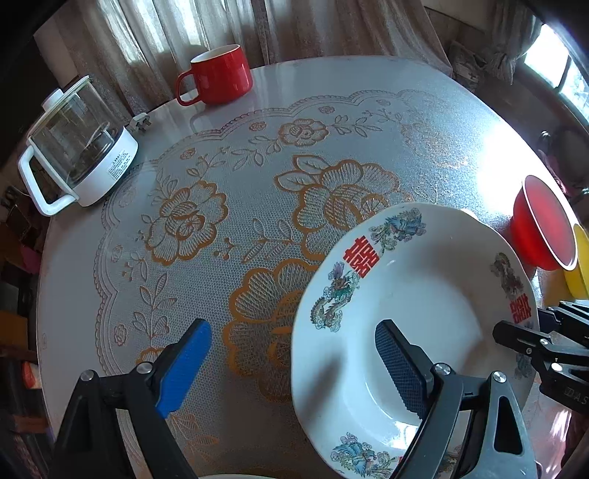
[INFO] sensor-to-point at (355, 276) distance: 0.132 m
[INFO] viewer distance to the point at (194, 390): 0.135 m
[INFO] the point at (267, 221) distance to camera: 0.185 m
[INFO] lens-to-point at (427, 310) distance: 0.137 m
[INFO] the point at (194, 390) to the point at (355, 276) dist: 0.141 m
[INFO] est. distance the point at (441, 125) to the point at (267, 221): 0.285 m
[INFO] depth at the point at (441, 125): 0.230 m
